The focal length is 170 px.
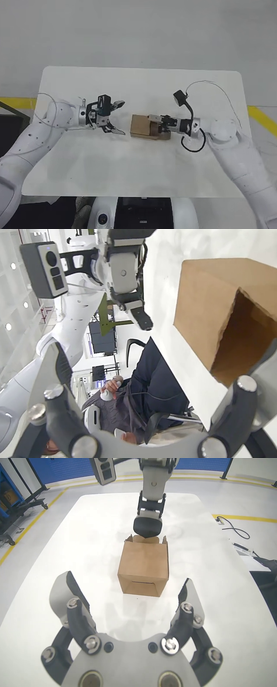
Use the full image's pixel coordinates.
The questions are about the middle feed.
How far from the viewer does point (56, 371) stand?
94 mm

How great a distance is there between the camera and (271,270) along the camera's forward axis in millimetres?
130

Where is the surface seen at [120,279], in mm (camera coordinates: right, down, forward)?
(-27, -92, 240)

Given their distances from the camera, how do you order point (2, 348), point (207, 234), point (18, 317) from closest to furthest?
point (207, 234)
point (2, 348)
point (18, 317)

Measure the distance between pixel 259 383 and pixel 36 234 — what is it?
25.852 feet

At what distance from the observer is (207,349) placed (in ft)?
0.477

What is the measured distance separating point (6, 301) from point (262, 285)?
690.6cm

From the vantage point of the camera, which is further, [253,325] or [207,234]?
[207,234]

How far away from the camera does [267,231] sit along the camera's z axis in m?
0.136

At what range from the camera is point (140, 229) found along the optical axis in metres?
0.175

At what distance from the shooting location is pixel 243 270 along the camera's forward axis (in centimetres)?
12.8

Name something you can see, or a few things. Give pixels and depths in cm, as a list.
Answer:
- carton (255,292): 9.4 cm

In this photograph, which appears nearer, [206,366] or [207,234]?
[206,366]

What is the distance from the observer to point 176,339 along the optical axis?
1.351 ft

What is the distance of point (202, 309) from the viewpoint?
0.141 metres

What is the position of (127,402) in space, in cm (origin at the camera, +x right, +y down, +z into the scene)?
(-6.1, 31.0, 93.7)

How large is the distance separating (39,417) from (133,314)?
173mm

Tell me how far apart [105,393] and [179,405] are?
1.387 feet
